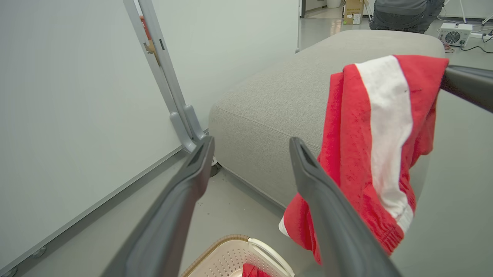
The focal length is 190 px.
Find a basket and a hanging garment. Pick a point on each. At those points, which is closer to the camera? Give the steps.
Basket: at (231, 257), depth: about 44.9 cm
Hanging garment: at (377, 146), depth: about 14.5 cm
Depths: 14.5 < 44.9
Closer: hanging garment
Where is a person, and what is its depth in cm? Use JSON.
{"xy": [404, 14], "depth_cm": 142.0}
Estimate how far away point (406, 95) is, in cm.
14.4
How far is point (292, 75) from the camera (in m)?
0.582
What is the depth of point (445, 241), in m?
0.477
